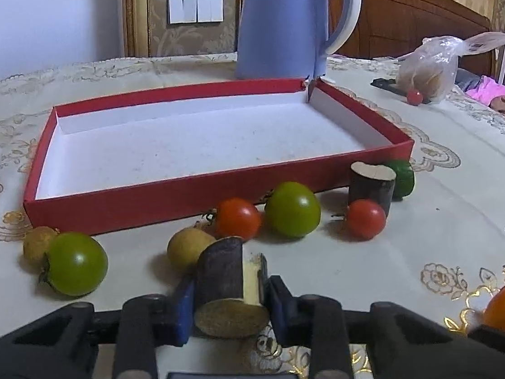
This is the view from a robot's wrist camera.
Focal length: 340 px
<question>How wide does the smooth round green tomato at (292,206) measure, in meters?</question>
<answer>0.035 meters</answer>
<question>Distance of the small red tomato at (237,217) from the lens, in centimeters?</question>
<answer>20.3 centimeters</answer>
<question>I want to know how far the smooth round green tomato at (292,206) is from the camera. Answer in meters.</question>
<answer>0.202 meters</answer>
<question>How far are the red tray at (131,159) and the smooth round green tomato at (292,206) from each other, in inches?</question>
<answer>6.3 inches</answer>
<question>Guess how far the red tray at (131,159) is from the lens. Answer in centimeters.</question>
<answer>29.0 centimeters</answer>
